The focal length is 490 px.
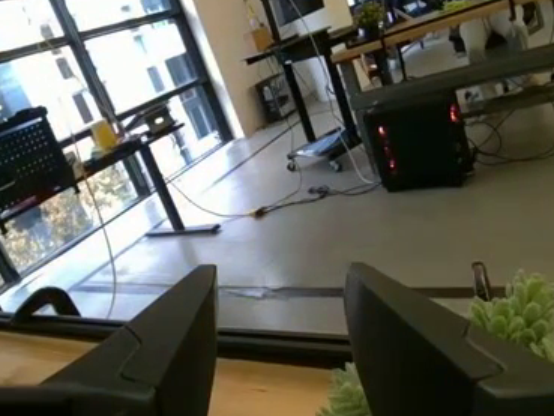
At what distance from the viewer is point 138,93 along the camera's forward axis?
4.762 metres

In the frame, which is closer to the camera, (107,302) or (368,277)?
(368,277)

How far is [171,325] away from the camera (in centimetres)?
7.3

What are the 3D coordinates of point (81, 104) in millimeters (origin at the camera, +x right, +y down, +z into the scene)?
(-1800, -952, 4308)

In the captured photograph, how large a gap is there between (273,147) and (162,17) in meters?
1.781

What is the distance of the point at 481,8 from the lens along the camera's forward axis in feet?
8.578

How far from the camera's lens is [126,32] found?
466.6 centimetres

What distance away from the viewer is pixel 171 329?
0.072 meters

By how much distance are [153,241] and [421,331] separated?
12.564ft

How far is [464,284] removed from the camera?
6.668 feet

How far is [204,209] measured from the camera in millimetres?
3991

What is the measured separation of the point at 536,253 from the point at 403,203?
0.944m

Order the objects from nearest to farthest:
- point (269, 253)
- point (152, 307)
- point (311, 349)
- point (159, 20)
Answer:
point (152, 307) → point (311, 349) → point (269, 253) → point (159, 20)

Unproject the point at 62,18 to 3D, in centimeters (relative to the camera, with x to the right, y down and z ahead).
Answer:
(-192.9, -169.7, 416.4)

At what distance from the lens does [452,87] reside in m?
2.998

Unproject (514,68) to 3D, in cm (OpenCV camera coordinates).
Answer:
(134.3, -79.8, 287.7)

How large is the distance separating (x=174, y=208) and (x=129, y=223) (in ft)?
2.720

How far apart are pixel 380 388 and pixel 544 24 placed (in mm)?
4304

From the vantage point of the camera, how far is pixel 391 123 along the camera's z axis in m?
3.144

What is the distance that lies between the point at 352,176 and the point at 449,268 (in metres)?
1.562

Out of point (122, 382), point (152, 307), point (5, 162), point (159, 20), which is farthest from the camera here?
point (159, 20)

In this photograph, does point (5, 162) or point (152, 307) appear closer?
point (152, 307)
